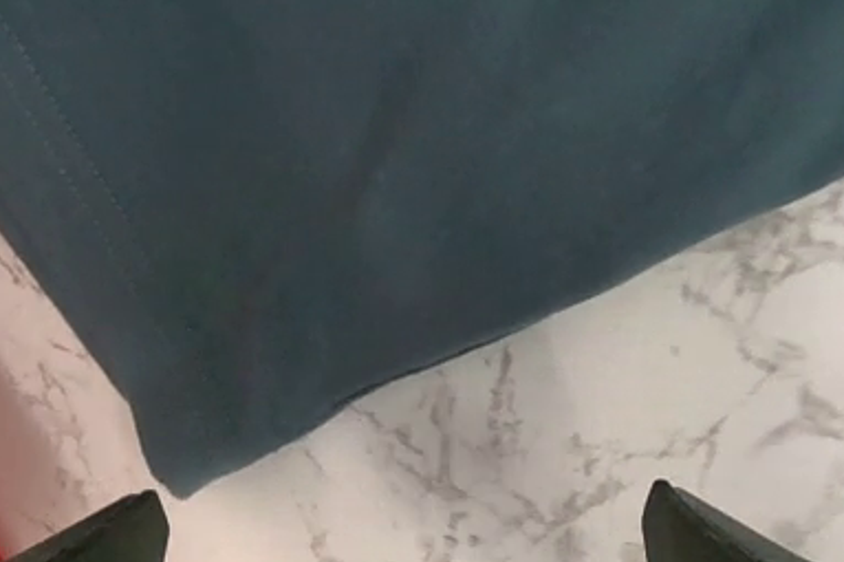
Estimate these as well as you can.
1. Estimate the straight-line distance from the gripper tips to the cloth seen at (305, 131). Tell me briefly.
The straight-line distance between the gripper tips and the cloth seen at (305, 131) is 8 centimeters.
